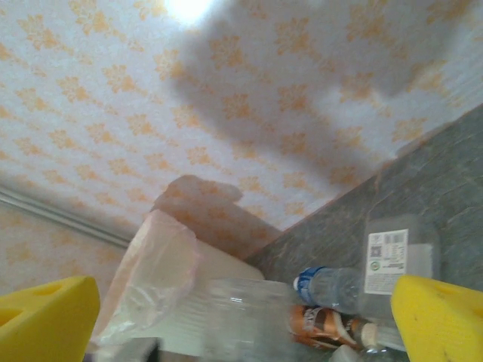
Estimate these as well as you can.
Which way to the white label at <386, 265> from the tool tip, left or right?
right
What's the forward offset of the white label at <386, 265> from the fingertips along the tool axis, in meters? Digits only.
0.227
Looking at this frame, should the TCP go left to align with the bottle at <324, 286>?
no
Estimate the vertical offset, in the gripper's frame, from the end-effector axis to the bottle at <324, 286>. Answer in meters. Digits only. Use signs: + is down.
0.267
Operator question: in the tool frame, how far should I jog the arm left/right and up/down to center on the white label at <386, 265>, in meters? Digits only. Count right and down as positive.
[0.186, 0.199]
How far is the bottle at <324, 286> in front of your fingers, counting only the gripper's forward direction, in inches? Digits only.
10.1
